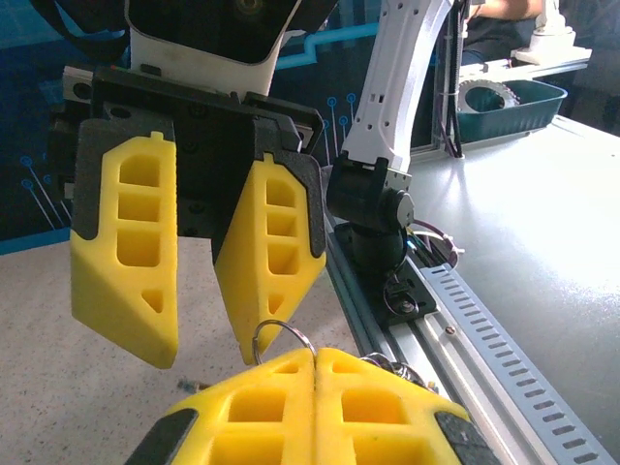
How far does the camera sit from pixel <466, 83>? 848 mm
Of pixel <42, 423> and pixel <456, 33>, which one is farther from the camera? Pixel <456, 33>
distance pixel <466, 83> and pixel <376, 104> 577 mm
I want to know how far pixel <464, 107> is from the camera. 809 mm
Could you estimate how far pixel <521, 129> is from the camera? 764 mm
